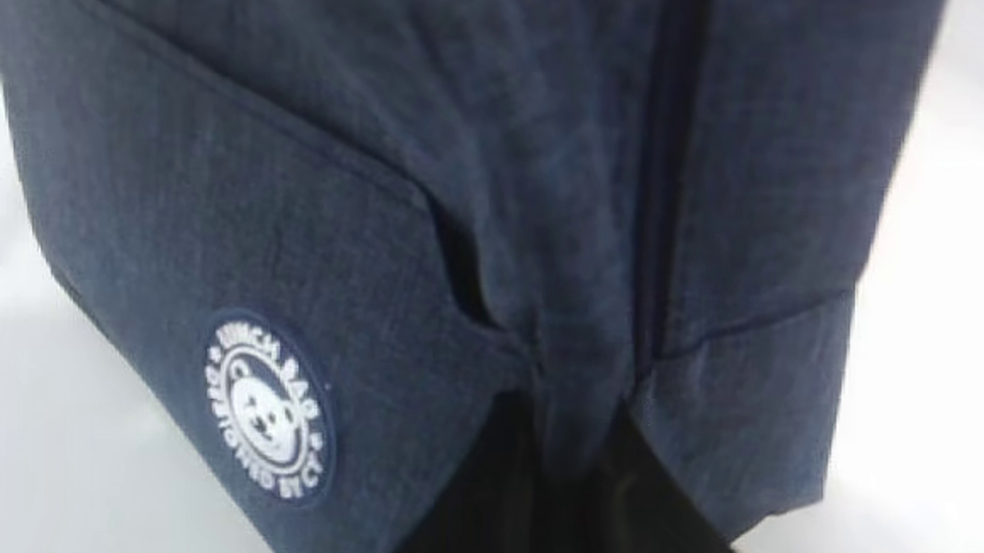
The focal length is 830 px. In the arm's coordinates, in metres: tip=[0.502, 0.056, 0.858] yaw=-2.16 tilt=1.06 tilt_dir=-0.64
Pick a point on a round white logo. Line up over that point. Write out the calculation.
Round white logo: pixel (268, 406)
Where the gripper would land: (557, 456)
Gap right in the picture ≈ -0.048 m
Gap up in the picture ≈ 0.018 m
Picture right, in the arm's axes = (cos(yaw), sin(yaw)) = (cos(-2.16), sin(-2.16)) = (-0.556, -0.831)
Picture up, in the arm's axes = (-sin(yaw), cos(yaw)) = (0.831, -0.556)
Move = gap right × picture right + gap up × picture up = -0.048 × (-0.556, -0.831) + 0.018 × (0.831, -0.556) = (0.042, 0.030) m
New position = tip + move = (0.502, 0.056) + (0.042, 0.030) = (0.544, 0.086) m
Length of the move = √(0.042² + 0.030²) = 0.052 m
Lined up before the move (within 0.02 m)? 0.052 ≥ 0.02, so no
